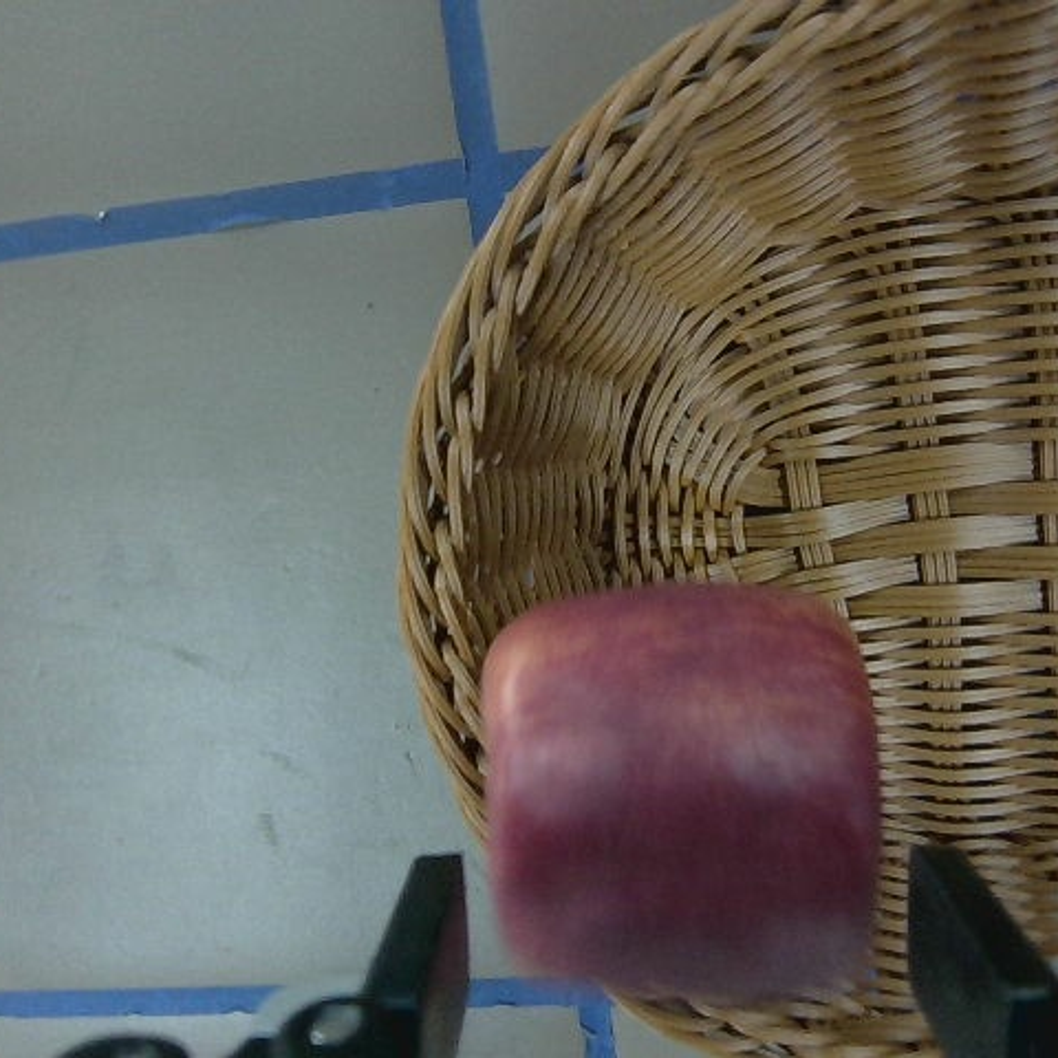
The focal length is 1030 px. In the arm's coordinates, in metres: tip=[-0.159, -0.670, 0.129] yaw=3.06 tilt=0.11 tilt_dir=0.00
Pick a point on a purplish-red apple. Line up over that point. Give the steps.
Purplish-red apple: pixel (682, 785)
Where the gripper would land: (687, 854)
Gap right in the picture: about -0.001 m
Gap up in the picture: about 0.012 m
Picture right, in the arm's axes = (cos(yaw), sin(yaw)) = (cos(3.06), sin(3.06)) = (-0.997, 0.082)
Picture up, in the arm's axes = (-sin(yaw), cos(yaw)) = (-0.082, -0.997)
Move = gap right * picture right + gap up * picture up = -0.001 * (-0.997, 0.082) + 0.012 * (-0.082, -0.997) = (0.000, -0.012) m
Goal = tip + move = (-0.159, -0.670) + (0.000, -0.012) = (-0.159, -0.682) m
Length of the move = sqrt(0.000^2 + (-0.012)^2) = 0.012 m
Lined up before the move (within 0.02 m)? 0.012 < 0.02, so yes
